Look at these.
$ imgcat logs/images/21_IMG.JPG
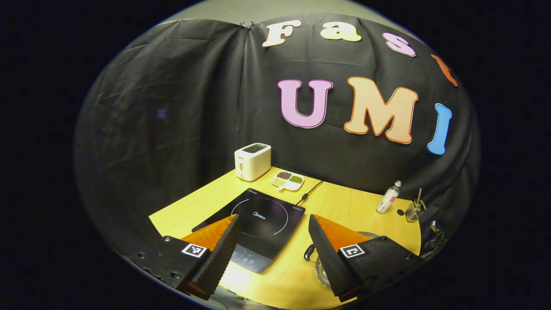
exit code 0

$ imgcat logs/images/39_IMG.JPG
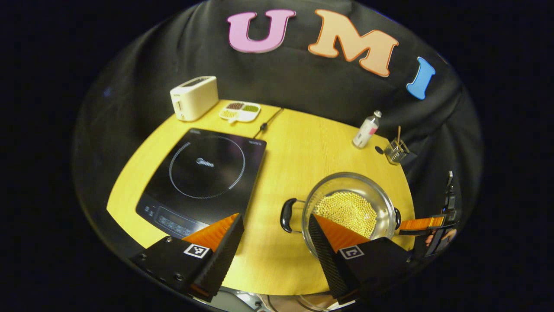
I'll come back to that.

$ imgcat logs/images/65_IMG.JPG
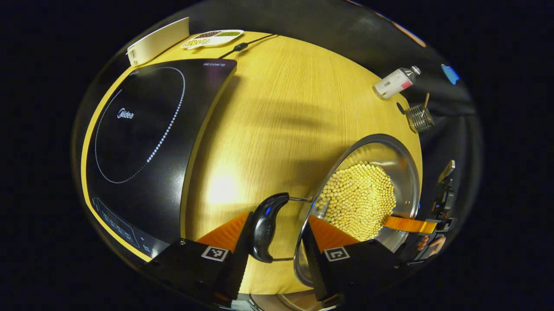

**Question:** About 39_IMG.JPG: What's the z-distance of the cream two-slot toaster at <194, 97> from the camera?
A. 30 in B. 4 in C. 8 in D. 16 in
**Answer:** D

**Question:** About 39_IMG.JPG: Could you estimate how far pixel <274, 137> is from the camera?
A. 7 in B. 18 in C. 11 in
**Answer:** B

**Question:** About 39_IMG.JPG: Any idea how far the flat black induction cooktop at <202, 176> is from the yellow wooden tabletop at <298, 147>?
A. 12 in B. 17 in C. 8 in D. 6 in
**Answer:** A

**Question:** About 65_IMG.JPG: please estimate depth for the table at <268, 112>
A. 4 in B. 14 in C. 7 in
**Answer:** C

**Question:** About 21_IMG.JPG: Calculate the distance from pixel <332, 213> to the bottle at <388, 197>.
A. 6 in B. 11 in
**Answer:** B

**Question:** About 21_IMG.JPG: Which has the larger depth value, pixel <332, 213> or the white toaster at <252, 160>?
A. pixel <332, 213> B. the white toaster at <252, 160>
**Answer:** B

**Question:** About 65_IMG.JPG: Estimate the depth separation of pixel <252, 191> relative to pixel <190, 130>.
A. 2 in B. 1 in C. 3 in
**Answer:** A

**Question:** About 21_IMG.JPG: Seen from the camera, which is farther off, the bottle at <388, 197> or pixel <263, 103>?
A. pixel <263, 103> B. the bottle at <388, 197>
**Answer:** A

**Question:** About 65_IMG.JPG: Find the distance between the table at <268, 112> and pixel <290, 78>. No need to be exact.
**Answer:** 4 in

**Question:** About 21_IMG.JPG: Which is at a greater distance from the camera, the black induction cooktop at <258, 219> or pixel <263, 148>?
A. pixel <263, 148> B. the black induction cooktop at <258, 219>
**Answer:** A

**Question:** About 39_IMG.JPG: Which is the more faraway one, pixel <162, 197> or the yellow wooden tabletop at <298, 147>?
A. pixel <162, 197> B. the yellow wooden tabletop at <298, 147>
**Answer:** B

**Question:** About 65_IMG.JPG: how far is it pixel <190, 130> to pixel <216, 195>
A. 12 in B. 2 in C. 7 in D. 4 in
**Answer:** D

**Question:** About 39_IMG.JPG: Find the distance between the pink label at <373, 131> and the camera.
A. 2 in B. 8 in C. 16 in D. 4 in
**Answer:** C

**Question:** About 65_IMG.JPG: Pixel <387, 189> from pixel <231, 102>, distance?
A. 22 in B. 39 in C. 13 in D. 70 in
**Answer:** C

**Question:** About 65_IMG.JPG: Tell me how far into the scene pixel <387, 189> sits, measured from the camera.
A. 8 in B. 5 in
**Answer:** A

